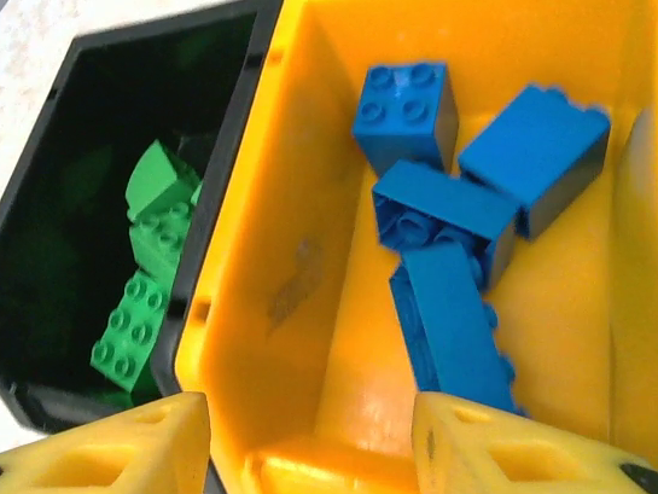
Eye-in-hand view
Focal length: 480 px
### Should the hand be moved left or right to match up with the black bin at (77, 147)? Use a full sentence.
Measured against the claw, the black bin at (77, 147) lies left.

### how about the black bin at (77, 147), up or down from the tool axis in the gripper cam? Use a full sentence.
From the wrist cam's viewpoint, getting the tool on the black bin at (77, 147) means going up.

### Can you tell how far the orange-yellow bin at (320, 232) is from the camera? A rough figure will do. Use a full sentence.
From the look of it, the orange-yellow bin at (320, 232) is 18cm from the camera.

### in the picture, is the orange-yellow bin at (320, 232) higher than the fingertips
Yes.

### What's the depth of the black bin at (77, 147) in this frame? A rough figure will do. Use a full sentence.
The z-distance from the camera to the black bin at (77, 147) is 22cm.

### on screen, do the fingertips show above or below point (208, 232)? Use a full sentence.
In the photo, the fingertips are below point (208, 232).

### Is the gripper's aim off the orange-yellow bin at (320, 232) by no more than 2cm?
yes

